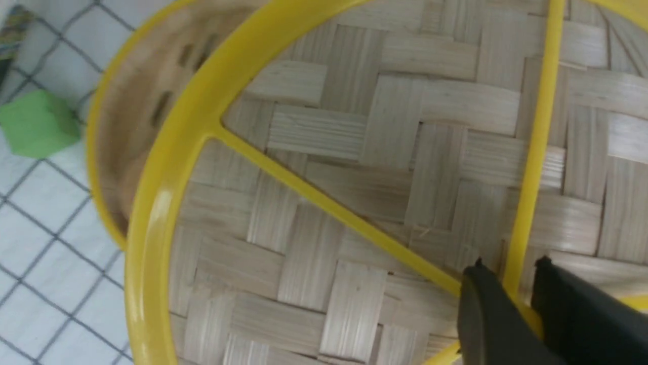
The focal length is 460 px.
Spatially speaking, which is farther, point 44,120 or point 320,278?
point 44,120

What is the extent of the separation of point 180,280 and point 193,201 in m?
0.026

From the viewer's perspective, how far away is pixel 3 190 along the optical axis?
0.357 meters

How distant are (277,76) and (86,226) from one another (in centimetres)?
28.2

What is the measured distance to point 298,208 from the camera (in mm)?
142

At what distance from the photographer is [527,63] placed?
138mm

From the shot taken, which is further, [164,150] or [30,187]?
[30,187]

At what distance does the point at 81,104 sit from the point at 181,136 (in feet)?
0.884

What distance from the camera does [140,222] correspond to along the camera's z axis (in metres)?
0.149

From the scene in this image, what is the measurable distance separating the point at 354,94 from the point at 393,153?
22mm

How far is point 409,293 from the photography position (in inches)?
5.32

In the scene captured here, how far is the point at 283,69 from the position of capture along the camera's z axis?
0.486ft

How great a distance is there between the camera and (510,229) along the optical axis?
132 mm

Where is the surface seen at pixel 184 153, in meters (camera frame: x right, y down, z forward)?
(-0.048, -0.012, 0.149)

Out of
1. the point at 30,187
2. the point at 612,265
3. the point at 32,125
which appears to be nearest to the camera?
the point at 612,265

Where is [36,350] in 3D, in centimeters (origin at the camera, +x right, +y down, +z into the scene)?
(-22.8, 12.2, 35.3)

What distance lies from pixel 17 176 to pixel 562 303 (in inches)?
15.58

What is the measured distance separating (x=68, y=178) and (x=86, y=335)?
0.123 meters

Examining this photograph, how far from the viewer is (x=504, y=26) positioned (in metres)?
0.140

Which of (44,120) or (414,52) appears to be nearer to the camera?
(414,52)

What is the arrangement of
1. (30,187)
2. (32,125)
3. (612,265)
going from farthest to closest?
(30,187), (32,125), (612,265)

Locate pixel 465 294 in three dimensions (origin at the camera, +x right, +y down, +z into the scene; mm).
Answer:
(30, 23, 104)

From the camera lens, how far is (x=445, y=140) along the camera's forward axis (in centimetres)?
13.7
